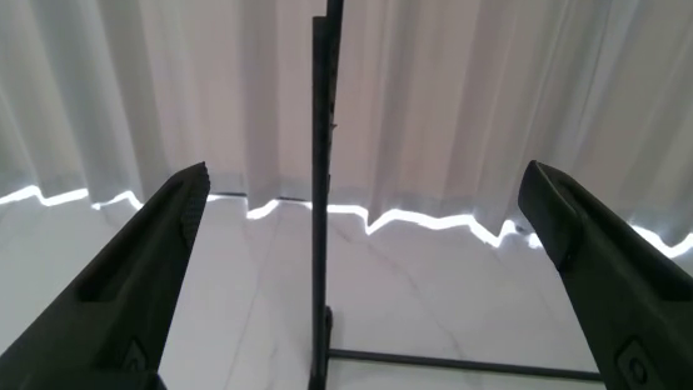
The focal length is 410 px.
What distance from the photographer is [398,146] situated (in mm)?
1304

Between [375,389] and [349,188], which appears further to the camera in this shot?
[349,188]

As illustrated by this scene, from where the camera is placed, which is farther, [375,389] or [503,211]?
[503,211]

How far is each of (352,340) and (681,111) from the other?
114.4 cm

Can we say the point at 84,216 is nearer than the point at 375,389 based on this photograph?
No

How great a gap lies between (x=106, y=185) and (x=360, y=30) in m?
0.979

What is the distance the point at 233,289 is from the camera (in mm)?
1118

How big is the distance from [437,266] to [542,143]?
49.7 centimetres

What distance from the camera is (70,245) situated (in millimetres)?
1206

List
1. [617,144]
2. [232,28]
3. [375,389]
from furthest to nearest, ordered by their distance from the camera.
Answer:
[617,144] → [232,28] → [375,389]

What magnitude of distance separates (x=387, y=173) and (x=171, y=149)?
2.349 ft

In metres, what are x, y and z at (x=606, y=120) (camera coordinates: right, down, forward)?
(0.768, -0.221, 1.222)

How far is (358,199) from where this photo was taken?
139.6 cm

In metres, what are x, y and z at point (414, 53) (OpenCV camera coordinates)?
(0.192, -0.401, 1.153)

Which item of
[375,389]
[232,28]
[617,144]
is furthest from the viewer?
[617,144]

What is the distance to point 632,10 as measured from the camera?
104.0 centimetres

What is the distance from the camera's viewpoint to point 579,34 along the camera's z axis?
1093 millimetres

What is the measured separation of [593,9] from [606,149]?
43.1 cm

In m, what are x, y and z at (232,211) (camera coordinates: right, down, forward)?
(-0.389, 0.058, 1.384)

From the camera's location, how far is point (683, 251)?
138.8cm

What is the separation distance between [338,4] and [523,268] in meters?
1.080

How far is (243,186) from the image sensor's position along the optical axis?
1.377 m

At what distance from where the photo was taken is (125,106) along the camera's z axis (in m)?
1.198
